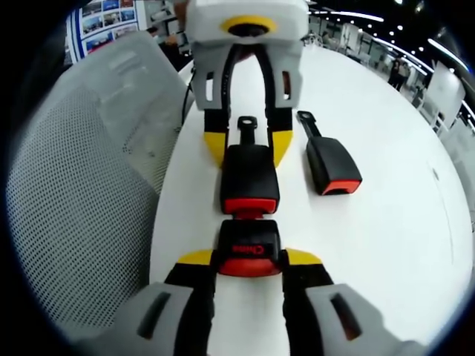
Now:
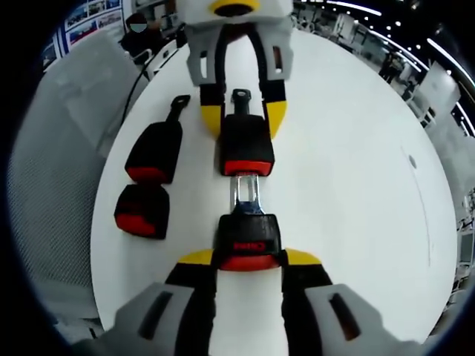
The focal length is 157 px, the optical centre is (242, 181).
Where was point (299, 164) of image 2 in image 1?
[367, 189]
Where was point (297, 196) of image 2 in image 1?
[370, 217]
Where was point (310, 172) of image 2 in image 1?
[375, 195]
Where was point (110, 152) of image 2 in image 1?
[168, 172]
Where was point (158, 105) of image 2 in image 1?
hidden
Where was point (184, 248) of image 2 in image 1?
hidden
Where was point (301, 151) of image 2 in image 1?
[366, 177]
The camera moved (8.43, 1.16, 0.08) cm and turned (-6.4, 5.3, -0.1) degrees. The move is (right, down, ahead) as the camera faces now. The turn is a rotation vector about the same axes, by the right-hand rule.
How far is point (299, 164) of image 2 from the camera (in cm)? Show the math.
Same point in image 1: (367, 189)
Lens distortion: too large to triangulate
Depth by eye ≈ 17.4 cm
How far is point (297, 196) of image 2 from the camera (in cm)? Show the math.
Same point in image 1: (370, 217)
Lens distortion: too large to triangulate
Depth by eye ≈ 15.6 cm
